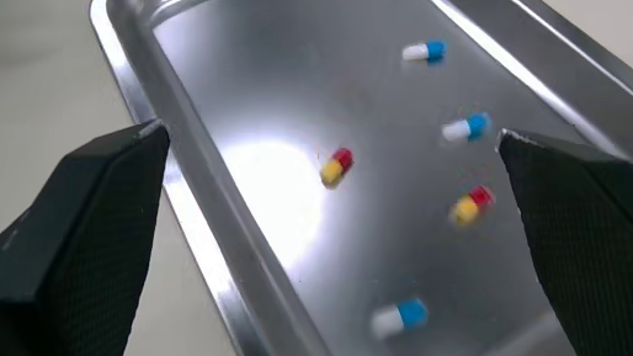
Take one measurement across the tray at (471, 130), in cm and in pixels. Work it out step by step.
Actual size ≈ 21.1 cm
Edge pixels: (194, 253), (622, 64)
Size in the image = √((622 − 194)² + (253 − 64)²) = 468 px
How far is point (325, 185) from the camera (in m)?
0.227
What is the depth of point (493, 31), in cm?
26.9
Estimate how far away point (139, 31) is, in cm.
28.5
